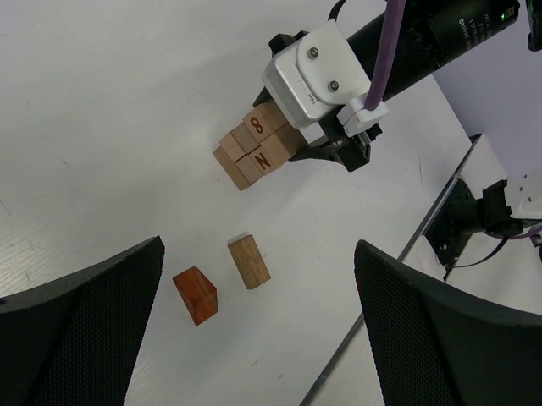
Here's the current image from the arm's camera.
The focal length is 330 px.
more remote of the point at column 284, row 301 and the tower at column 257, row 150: The point at column 284, row 301.
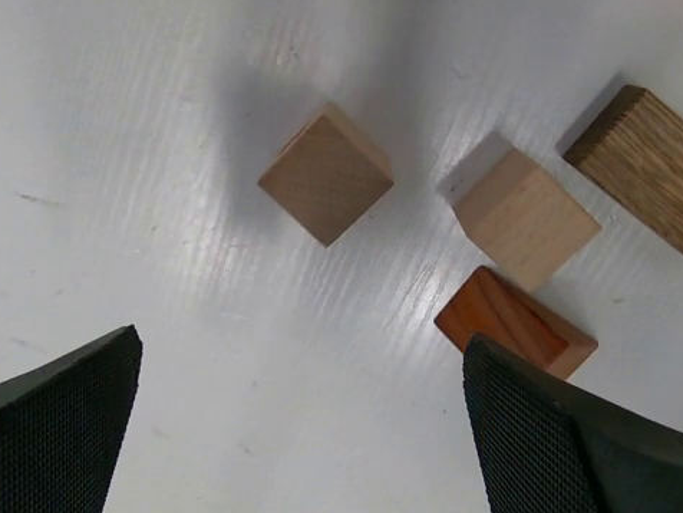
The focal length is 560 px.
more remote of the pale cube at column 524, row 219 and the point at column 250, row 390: The point at column 250, row 390.
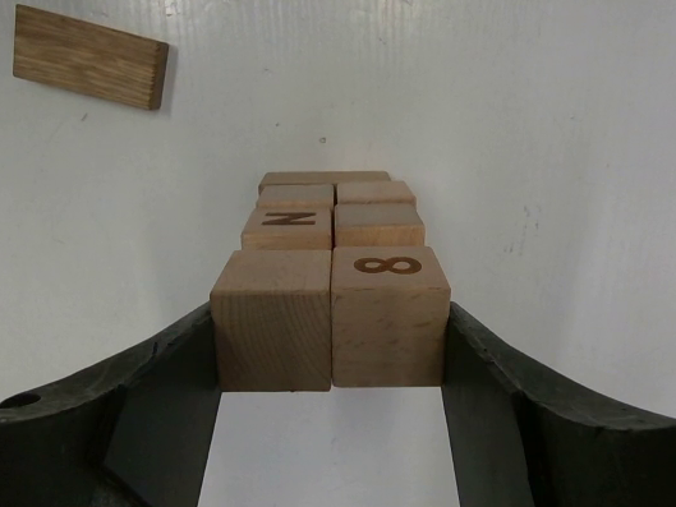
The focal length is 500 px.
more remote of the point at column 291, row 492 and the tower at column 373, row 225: The point at column 291, row 492.
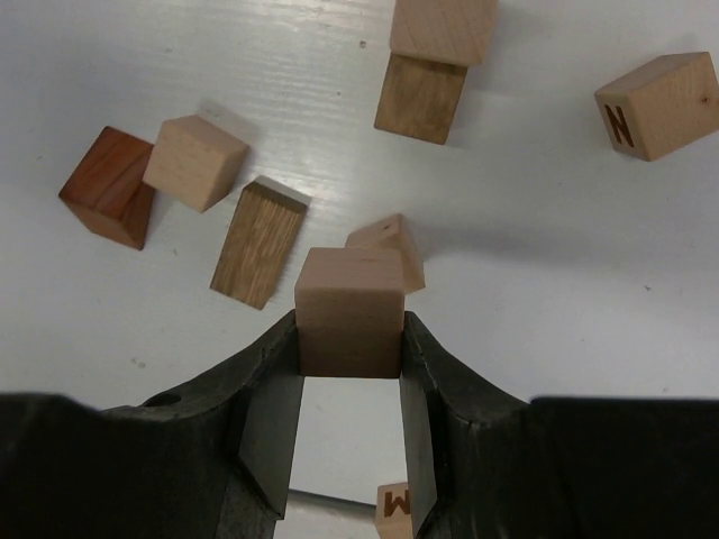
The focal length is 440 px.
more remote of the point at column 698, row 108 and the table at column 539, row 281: The table at column 539, row 281.
